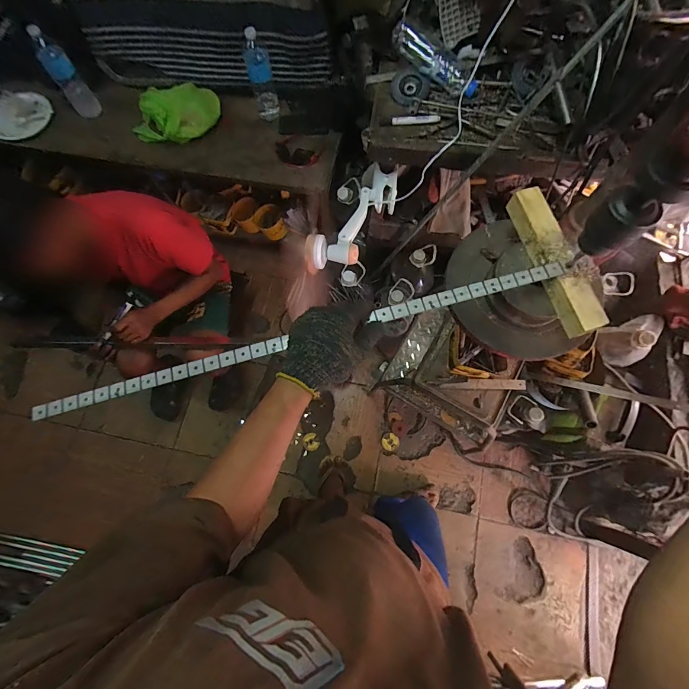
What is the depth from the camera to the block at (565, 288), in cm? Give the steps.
Opposite edges: (527, 189), (595, 331)
True size parallel to the image plane ≈ 23.2 cm
Size in the image = √((595 − 527)² + (331 − 189)²) = 157 px
Focal length ≈ 340 px
Depth = focal length × true size ÷ size in the image = 340 × 23.2 ÷ 157 = 50.2 cm
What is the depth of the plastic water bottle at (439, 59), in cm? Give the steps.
Opposite edges: (392, 32), (474, 93)
True size parallel to the image plane ≈ 24.0 cm
Size in the image = √((474 − 392)² + (93 − 32)²) = 102 px
Depth = focal length × true size ÷ size in the image = 340 × 24.0 ÷ 102 = 80.0 cm
